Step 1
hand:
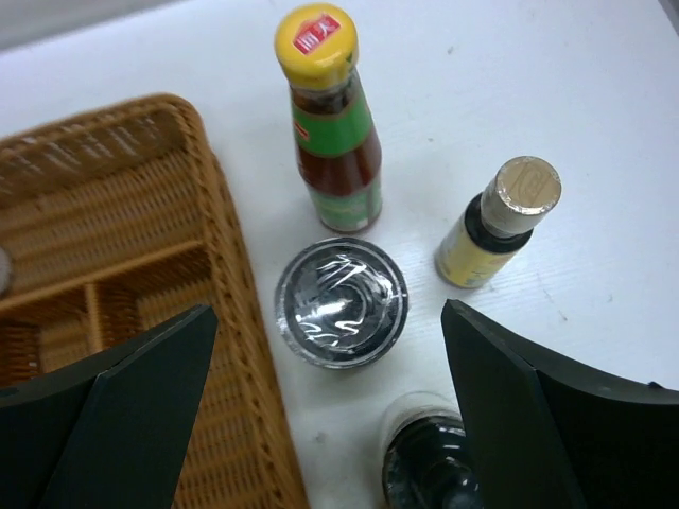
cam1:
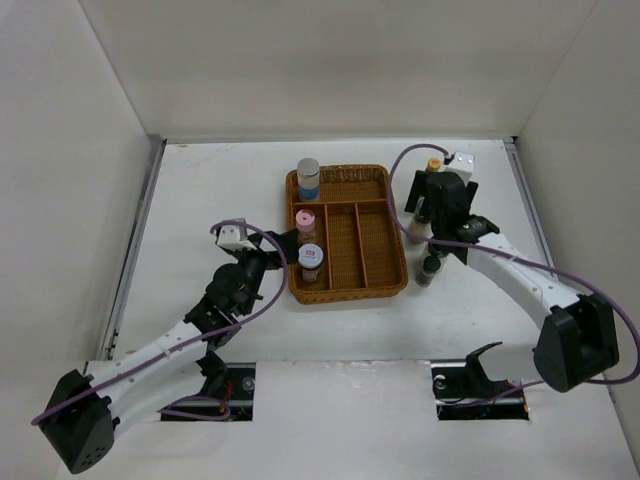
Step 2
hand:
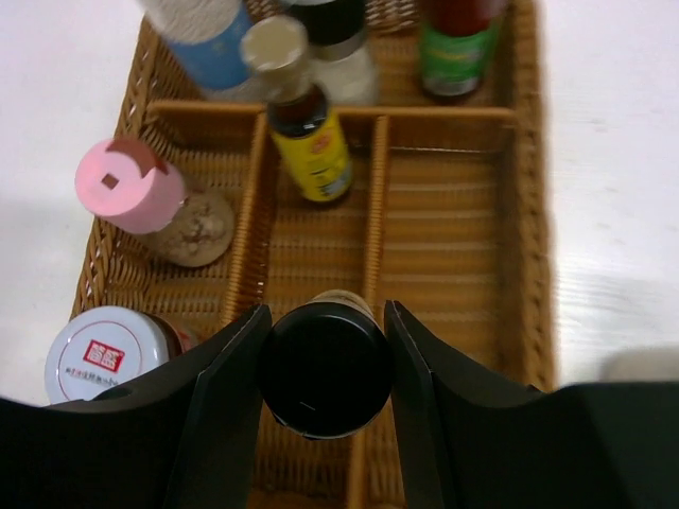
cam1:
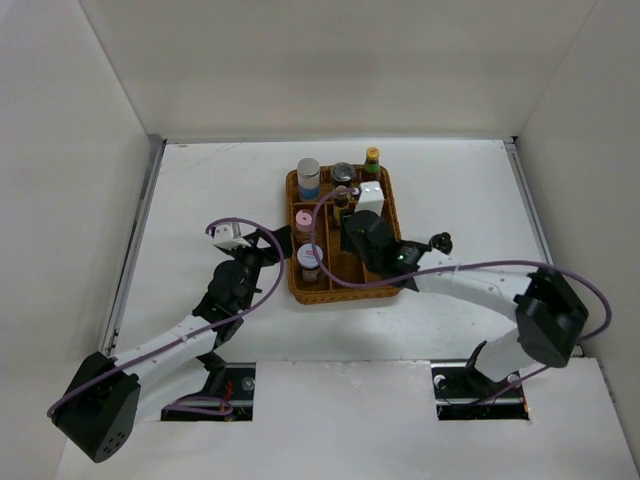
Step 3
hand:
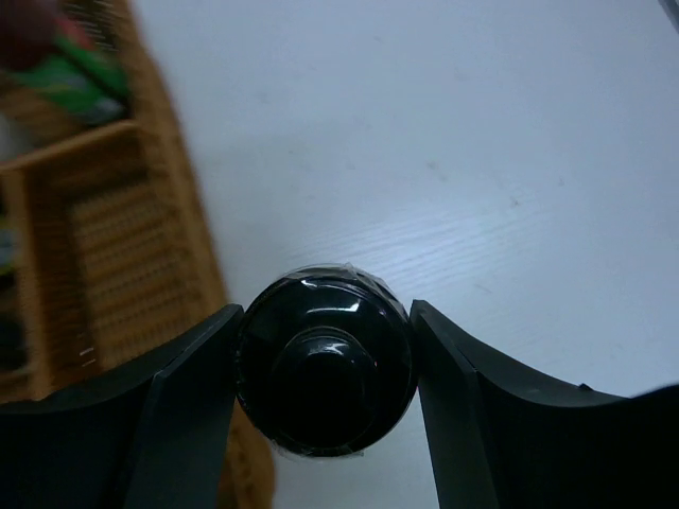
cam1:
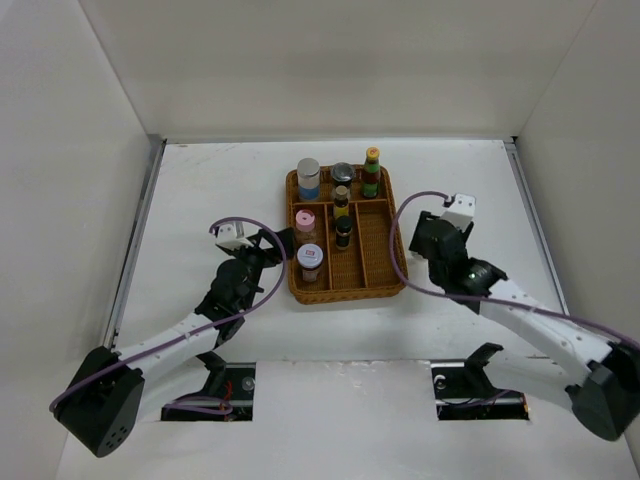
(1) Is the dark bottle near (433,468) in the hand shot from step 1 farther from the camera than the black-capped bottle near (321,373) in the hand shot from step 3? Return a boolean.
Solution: True
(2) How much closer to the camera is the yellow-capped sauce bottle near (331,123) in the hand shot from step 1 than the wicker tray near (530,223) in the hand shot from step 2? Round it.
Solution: 6 cm.
